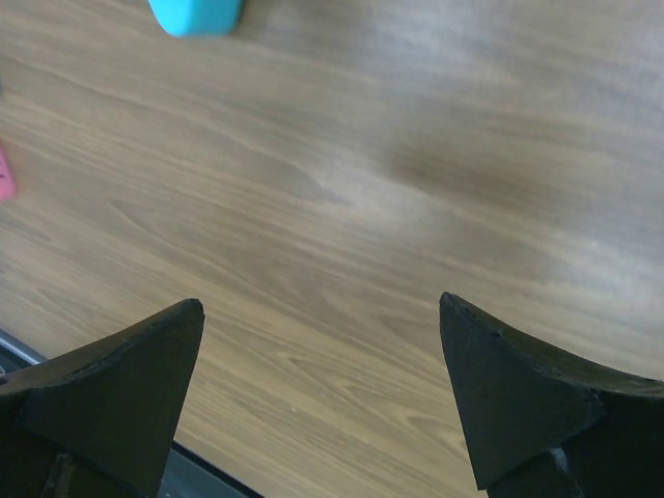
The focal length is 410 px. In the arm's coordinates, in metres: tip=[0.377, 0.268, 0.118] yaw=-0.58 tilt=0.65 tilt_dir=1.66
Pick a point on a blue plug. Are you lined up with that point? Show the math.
Blue plug: pixel (183, 18)
Going straight down, the gripper lands at: (393, 233)
Error right in the picture ~ -0.090 m
Error up in the picture ~ 0.104 m
Picture right, in the arm's axes = (cos(yaw), sin(yaw)) = (cos(-0.58), sin(-0.58)) = (0.836, -0.548)
Picture up, in the arm's axes = (-sin(yaw), cos(yaw)) = (0.548, 0.836)
Move = error right * picture right + error up * picture up = -0.090 * (0.836, -0.548) + 0.104 * (0.548, 0.836) = (-0.018, 0.136) m
New position = tip + move = (0.377, 0.268) + (-0.018, 0.136) = (0.359, 0.404) m
Distance to move = sqrt((-0.018)**2 + 0.136**2) = 0.137 m
Lined up (within 0.02 m)? 0.137 >= 0.02, so no
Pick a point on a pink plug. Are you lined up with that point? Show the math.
Pink plug: pixel (7, 187)
Going straight down, the gripper lands at: (393, 233)
Error right in the picture ~ -0.342 m
Error up in the picture ~ -0.002 m
Picture right, in the arm's axes = (cos(yaw), sin(yaw)) = (cos(-0.58), sin(-0.58)) = (0.836, -0.548)
Picture up, in the arm's axes = (-sin(yaw), cos(yaw)) = (0.548, 0.836)
Move = error right * picture right + error up * picture up = -0.342 * (0.836, -0.548) + (-0.002) * (0.548, 0.836) = (-0.287, 0.186) m
New position = tip + move = (0.377, 0.268) + (-0.287, 0.186) = (0.090, 0.454) m
Distance to move = sqrt((-0.287)**2 + 0.186**2) = 0.342 m
Lined up (within 0.02 m)? 0.342 >= 0.02, so no
